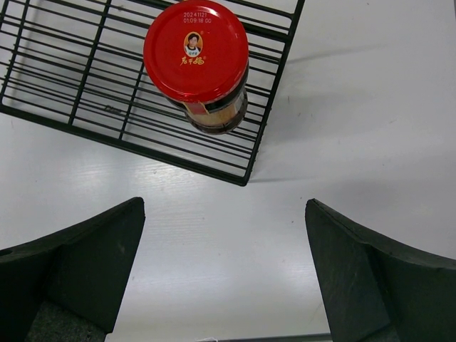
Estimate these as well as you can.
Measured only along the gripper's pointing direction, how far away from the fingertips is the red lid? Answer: approximately 88 millimetres
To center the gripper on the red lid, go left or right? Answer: left
